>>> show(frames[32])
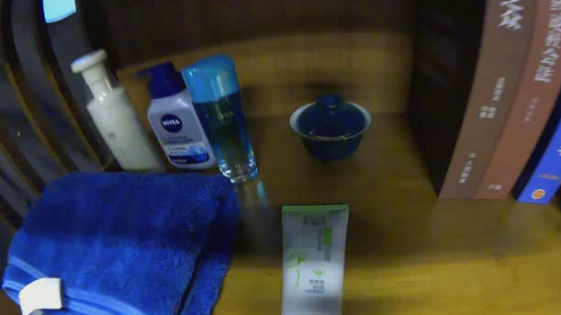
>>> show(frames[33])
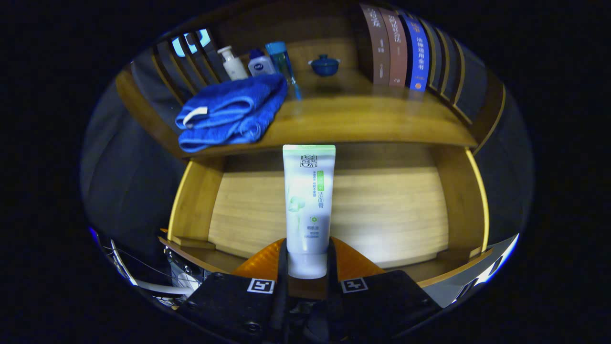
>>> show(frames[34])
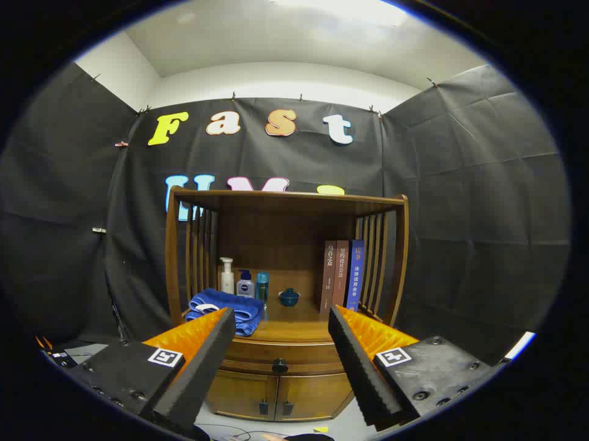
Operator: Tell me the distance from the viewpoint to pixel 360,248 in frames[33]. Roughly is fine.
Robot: 22 centimetres
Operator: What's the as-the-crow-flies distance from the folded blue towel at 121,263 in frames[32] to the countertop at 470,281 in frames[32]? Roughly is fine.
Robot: 24 centimetres
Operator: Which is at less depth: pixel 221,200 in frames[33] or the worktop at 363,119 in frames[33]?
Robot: the worktop at 363,119 in frames[33]
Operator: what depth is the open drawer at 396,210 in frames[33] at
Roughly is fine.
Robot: 23 centimetres
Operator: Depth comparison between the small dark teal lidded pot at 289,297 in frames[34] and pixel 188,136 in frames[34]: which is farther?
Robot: pixel 188,136 in frames[34]
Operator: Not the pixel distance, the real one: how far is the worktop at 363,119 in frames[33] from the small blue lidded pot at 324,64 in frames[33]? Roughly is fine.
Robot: 19 centimetres
